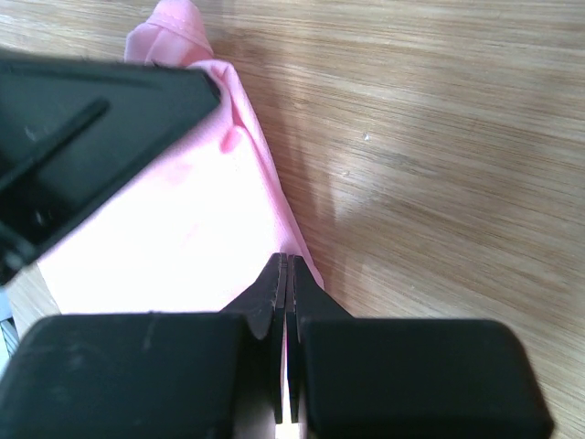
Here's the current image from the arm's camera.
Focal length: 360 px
Which is the more distant of the surface at x=226, y=295 and the surface at x=527, y=62?
the surface at x=226, y=295

I need to know: is the surface at x=276, y=135 over 20 centimetres from the camera? (yes/no)
no

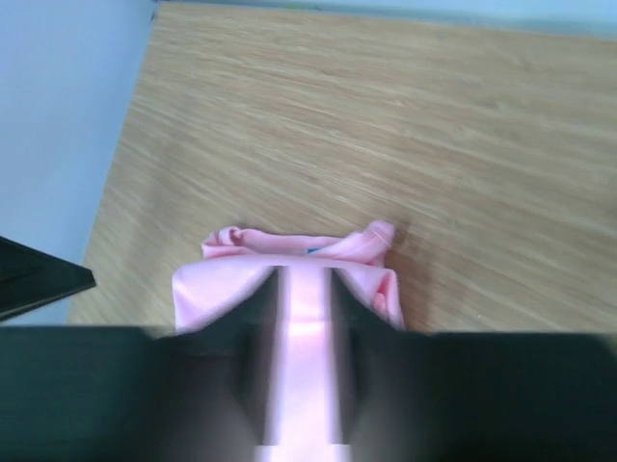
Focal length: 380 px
Which is the more distant of the surface at x=148, y=104 and the surface at x=321, y=148?
the surface at x=148, y=104

I need to know: is the surface at x=441, y=31 over 60 centimetres from the camera? (yes/no)
no

